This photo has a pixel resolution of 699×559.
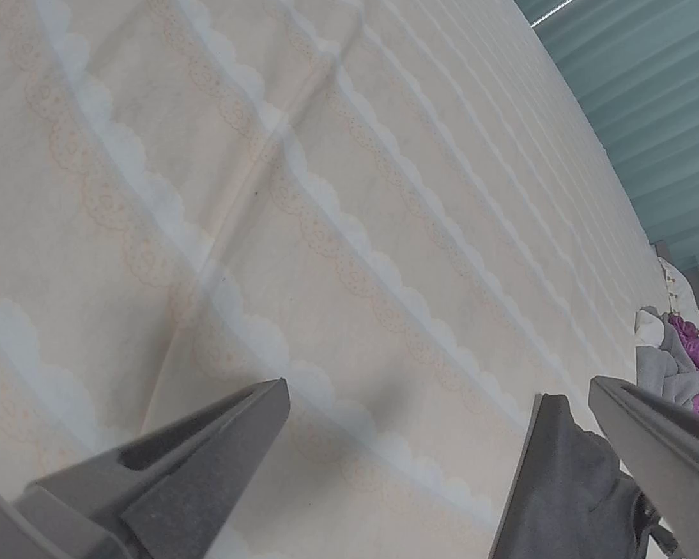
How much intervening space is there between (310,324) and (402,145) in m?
0.150

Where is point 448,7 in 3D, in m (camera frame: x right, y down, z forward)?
(0.128, -0.407, 0.379)

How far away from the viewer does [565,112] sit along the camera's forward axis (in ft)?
2.143

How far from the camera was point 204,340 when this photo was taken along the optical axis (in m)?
0.134

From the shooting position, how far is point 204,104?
152 millimetres

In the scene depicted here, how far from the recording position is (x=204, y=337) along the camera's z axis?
13.4cm

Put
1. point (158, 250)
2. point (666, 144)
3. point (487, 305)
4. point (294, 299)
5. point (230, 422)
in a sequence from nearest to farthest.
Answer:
1. point (230, 422)
2. point (158, 250)
3. point (294, 299)
4. point (487, 305)
5. point (666, 144)

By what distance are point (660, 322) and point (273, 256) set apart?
730 millimetres

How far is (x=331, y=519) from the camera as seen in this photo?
138 mm

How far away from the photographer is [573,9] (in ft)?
2.862

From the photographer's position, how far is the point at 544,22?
0.984 metres

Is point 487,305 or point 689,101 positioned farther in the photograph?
point 689,101

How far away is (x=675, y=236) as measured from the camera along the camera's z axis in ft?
3.919

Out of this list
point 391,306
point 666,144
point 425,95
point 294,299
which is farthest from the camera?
point 666,144

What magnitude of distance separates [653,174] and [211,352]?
6.026ft

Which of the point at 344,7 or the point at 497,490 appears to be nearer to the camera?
the point at 497,490

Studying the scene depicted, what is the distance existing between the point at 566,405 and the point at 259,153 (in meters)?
0.302

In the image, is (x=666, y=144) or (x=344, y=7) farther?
(x=666, y=144)

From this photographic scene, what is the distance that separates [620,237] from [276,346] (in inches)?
32.41

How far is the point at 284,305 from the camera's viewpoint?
0.157 meters

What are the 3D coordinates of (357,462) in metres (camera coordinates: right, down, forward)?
(0.000, 0.088, 0.154)

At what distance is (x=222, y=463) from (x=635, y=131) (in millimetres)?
1756

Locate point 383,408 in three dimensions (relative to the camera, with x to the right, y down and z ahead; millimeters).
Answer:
(15, 67, 170)
